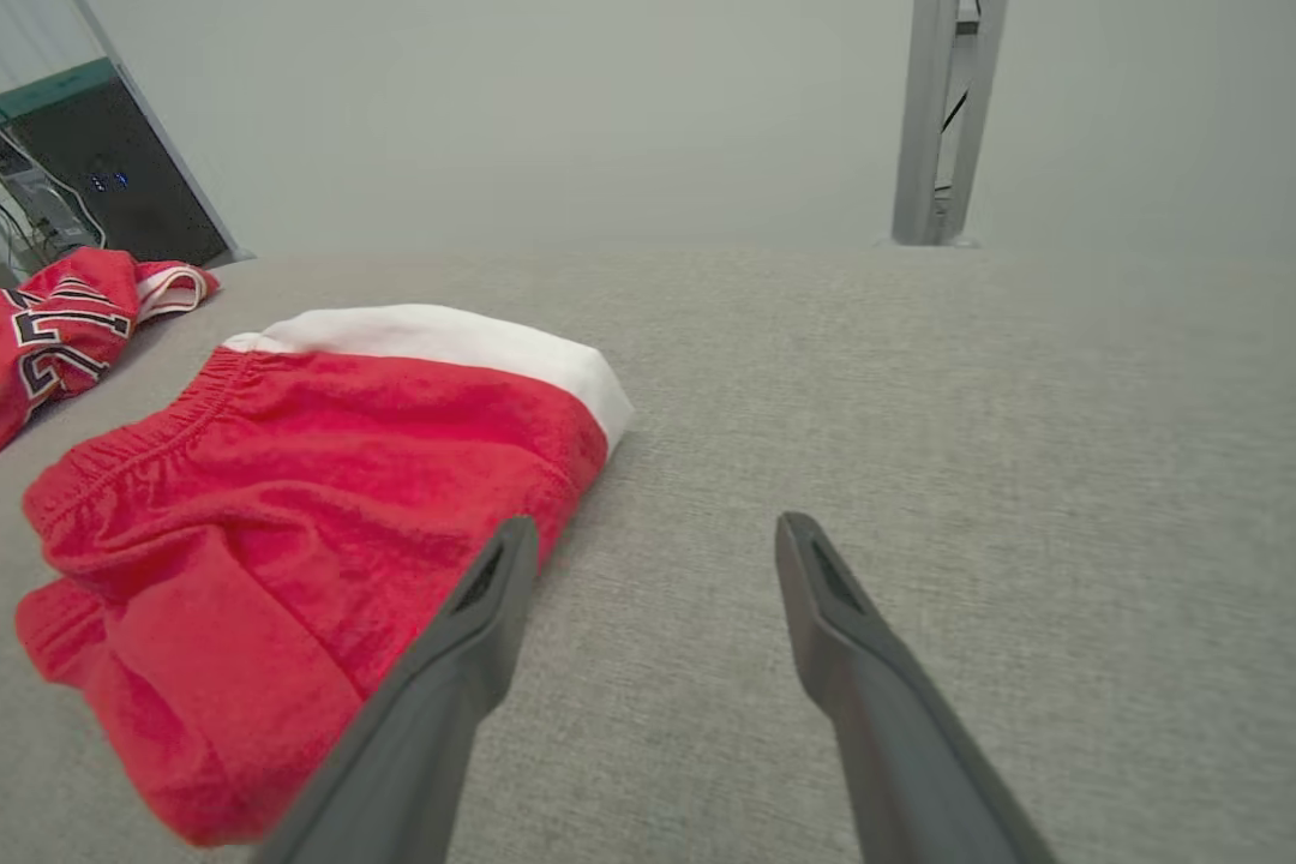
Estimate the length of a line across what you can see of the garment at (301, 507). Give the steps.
Physical size ~ 14.4 cm
Endpoints: (95, 711), (492, 319)
Apparent size = sqrt((492 - 95)**2 + (711 - 319)**2) = 558 px
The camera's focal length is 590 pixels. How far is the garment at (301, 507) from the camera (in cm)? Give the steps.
Distance = focal length * physical size / apparent size = 590 * 14.4 / 558 = 15.2 cm
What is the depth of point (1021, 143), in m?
0.499
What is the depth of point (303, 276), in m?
0.436
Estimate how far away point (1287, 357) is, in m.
0.206
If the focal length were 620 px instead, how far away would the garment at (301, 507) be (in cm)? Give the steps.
Distance = focal length * physical size / apparent size = 620 * 14.4 / 558 = 16.0 cm
